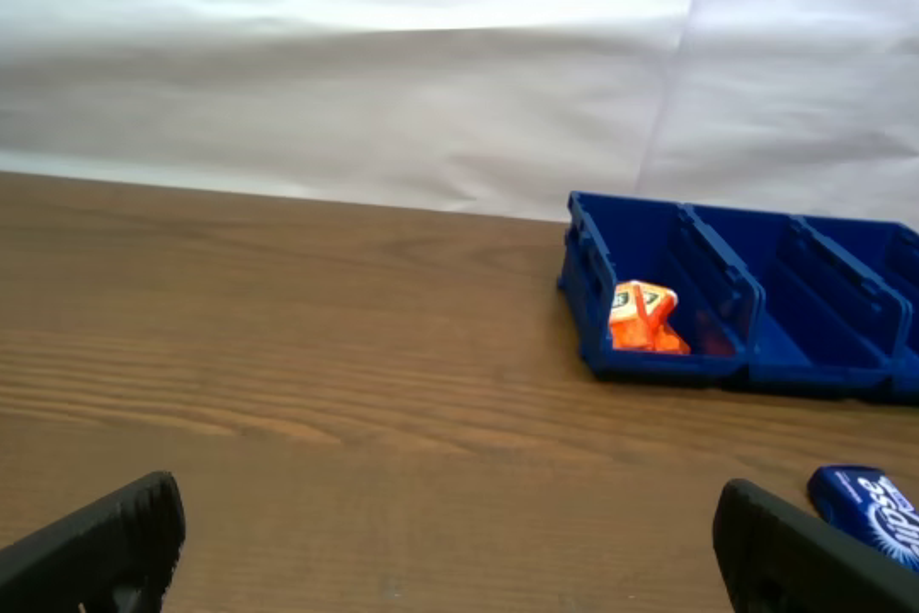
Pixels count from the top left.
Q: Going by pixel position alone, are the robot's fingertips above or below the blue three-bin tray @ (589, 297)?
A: Below.
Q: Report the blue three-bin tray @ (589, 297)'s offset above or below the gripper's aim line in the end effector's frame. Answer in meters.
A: down: 0.096
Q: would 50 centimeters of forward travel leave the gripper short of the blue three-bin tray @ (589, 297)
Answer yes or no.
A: No.
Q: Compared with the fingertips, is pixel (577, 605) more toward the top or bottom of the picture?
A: Bottom.
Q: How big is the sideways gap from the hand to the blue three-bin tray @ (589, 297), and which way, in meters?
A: right: 0.090
